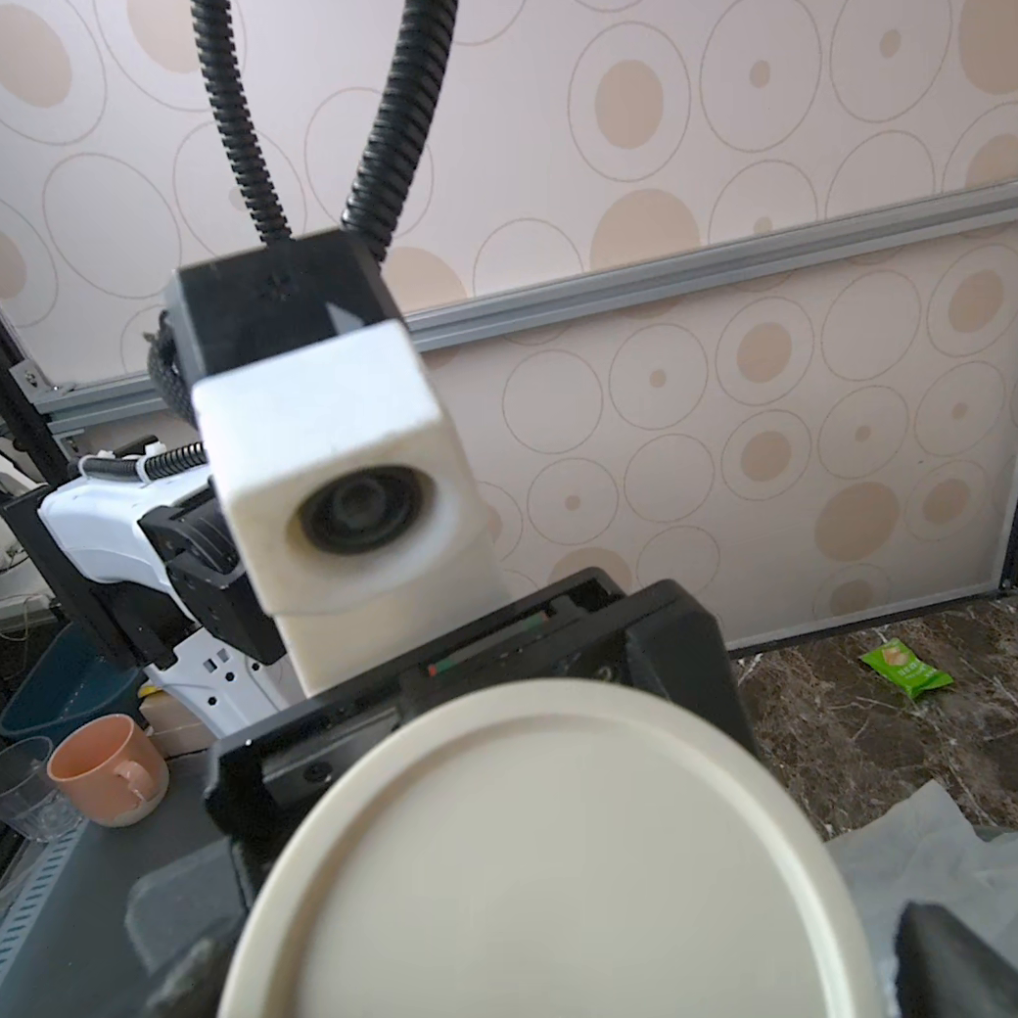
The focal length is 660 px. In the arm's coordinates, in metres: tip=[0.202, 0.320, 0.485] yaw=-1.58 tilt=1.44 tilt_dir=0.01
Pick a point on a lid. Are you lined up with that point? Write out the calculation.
Lid: pixel (552, 955)
Spot straight below the gripper: (582, 946)
Error right in the picture: about -0.002 m
Error up in the picture: about -0.006 m
Picture right, in the arm's axes = (cos(yaw), sin(yaw)) = (cos(-1.58), sin(-1.58)) = (-0.009, -1.000)
Picture up, in the arm's axes = (-sin(yaw), cos(yaw)) = (1.000, -0.009)
Move = error right * picture right + error up * picture up = -0.002 * (-0.009, -1.000) + (-0.006) * (1.000, -0.009) = (-0.006, 0.002) m
Target = tip + move = (0.202, 0.320) + (-0.006, 0.002) = (0.196, 0.322) m
Length of the move = sqrt((-0.006)^2 + 0.002^2) = 0.006 m
Lined up (within 0.02 m)? 0.006 < 0.02, so yes
